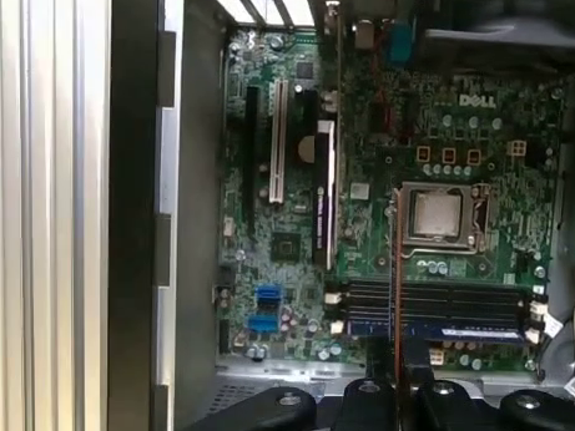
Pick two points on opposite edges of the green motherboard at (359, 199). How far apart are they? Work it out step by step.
Actual size ≈ 24.5 cm
Endpoints: (222, 192), (553, 209)
Apparent size = √((553 − 222)² + (209 − 192)²) = 331 px
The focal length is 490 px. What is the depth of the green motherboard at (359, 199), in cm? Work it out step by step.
Depth = focal length × actual size / apparent size = 490 × 24.5 / 331 = 36.3 cm
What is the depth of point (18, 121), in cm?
36.9
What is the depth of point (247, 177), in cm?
35.5
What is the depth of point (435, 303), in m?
0.364
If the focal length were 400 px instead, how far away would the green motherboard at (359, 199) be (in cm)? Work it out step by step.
Depth = focal length × actual size / apparent size = 400 × 24.5 / 331 = 29.6 cm
